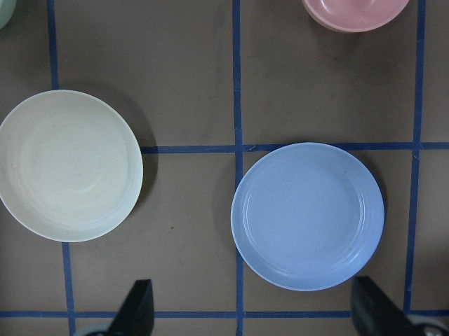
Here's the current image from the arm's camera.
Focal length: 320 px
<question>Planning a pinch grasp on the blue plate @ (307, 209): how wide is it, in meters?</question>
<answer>about 0.20 m</answer>
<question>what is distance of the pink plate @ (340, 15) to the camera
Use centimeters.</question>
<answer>about 41 cm</answer>
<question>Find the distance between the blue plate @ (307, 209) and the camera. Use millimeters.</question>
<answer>about 449 mm</answer>
